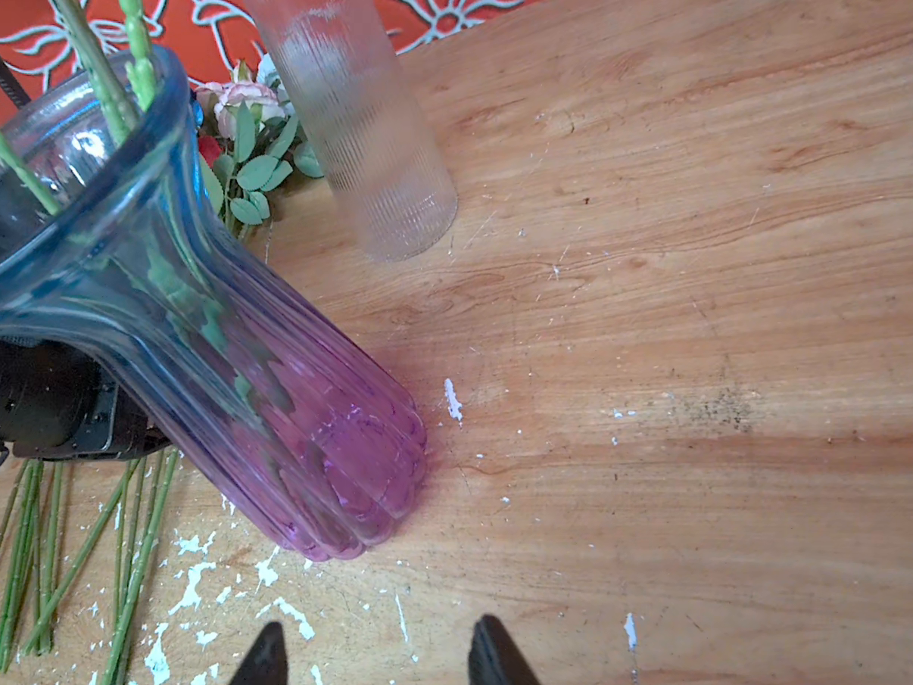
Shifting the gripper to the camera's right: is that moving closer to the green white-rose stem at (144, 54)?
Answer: no
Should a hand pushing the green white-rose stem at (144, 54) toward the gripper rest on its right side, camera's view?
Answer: no
